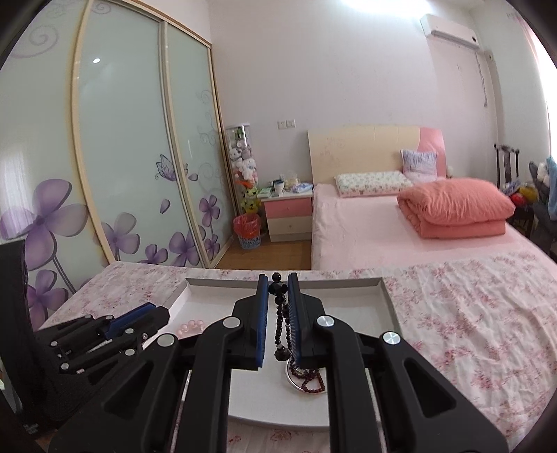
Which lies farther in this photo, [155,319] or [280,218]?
[280,218]

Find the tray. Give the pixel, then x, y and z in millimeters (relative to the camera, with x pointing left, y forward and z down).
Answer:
(348, 289), at (-103, 294, 93)

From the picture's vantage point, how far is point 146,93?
1007 mm

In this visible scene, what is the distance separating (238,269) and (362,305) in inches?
61.79

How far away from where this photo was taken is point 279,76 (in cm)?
177.8

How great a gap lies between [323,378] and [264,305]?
6.70 inches

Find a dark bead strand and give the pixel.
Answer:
(277, 287)

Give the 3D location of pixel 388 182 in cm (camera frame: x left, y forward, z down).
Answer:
(-91.2, 158.3, -36.5)

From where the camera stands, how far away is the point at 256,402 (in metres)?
0.168

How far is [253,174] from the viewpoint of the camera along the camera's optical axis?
2066mm

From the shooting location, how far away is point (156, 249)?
46.78 inches

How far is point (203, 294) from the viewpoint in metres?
0.342

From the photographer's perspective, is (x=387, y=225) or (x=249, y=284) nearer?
(x=249, y=284)

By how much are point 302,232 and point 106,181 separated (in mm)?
1645

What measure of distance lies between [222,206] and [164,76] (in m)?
1.343

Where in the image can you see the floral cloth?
[470,331]

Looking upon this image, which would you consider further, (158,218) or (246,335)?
(158,218)

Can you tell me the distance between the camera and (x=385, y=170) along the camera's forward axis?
1884 millimetres

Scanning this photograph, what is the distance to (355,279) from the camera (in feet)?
0.951

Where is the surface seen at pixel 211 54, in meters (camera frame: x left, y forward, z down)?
(0.740, 1.723, -1.901)
